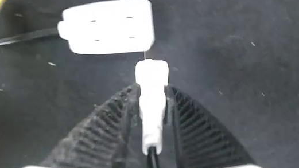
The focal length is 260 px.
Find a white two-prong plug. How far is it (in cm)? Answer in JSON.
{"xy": [151, 74], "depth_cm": 13.5}
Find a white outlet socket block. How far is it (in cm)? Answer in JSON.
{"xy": [108, 26], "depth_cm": 14.9}
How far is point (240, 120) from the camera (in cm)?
19.2
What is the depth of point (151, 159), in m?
0.110
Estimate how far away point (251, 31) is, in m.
0.170
